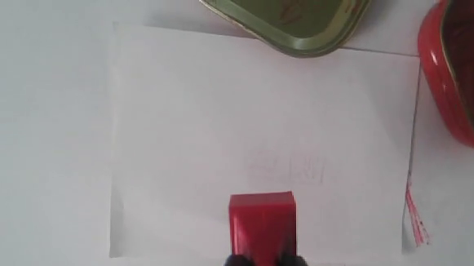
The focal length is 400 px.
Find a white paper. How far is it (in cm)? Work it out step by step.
Position in the image: (222, 116)
Endpoints: (115, 140), (409, 150)
Size in pixels = sqrt((409 - 115)^2 + (150 - 140)^2) = 294 px
True size ≈ 14.1 cm
Distance = focal length * true size / size in pixels = 400 * 14.1 / 294 = 19.2 cm
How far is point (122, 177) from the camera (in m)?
0.19
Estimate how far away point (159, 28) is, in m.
0.18
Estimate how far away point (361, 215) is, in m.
0.20
